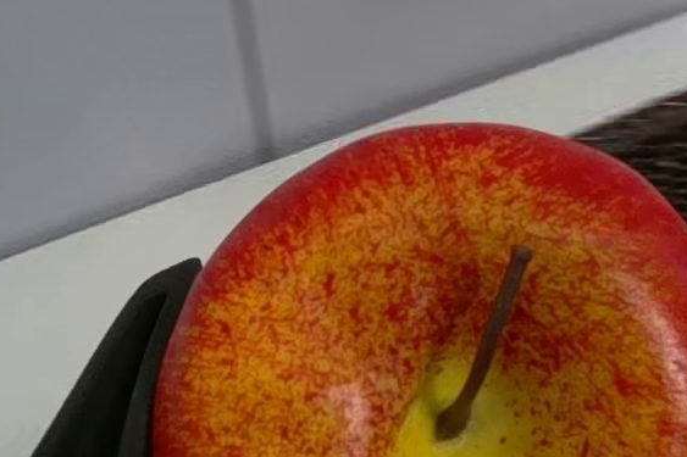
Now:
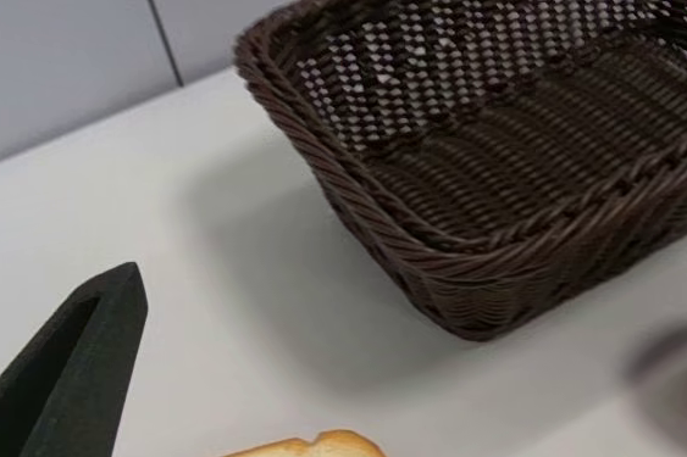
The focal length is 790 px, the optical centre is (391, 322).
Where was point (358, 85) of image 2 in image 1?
hidden
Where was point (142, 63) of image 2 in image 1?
[226, 134]
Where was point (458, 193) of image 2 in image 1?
hidden
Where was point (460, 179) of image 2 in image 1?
hidden
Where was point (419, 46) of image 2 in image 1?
hidden
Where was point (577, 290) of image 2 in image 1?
out of view
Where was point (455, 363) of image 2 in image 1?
out of view
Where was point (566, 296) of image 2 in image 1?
out of view
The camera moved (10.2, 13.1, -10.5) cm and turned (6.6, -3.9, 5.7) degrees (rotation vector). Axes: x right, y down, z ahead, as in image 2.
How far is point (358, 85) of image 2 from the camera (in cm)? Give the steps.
In image 1: hidden, so can't triangulate
Depth by eye ≈ 41.9 cm
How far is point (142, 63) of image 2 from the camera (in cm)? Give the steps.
In image 1: (226, 134)
Lens distortion: small
Without the rotation = (226, 134) rotated by (-6.6, 3.9, -5.7) degrees = (271, 244)
Shift in y = 244 - 63 = 181 px
Pixels from centre = 244 - 322 = -78 px
Depth = (focal length * move down - pixels from centre * move ahead) / shift = (790 * 13.1 - (-78) * (-10.5)) / 181 = (10349 - 819) / 181 = 9530 / 181 = 52.7 cm
